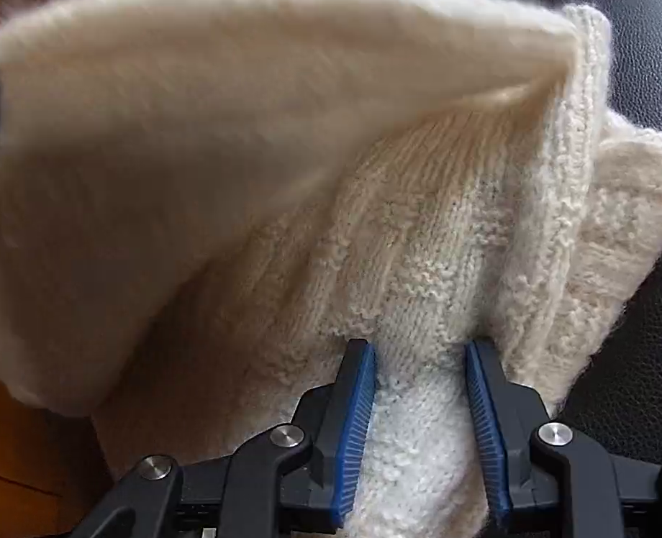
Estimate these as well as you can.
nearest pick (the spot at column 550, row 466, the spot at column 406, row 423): The spot at column 550, row 466
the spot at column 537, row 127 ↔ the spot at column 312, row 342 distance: 9.6 centimeters
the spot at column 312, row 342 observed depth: 13.9 centimeters
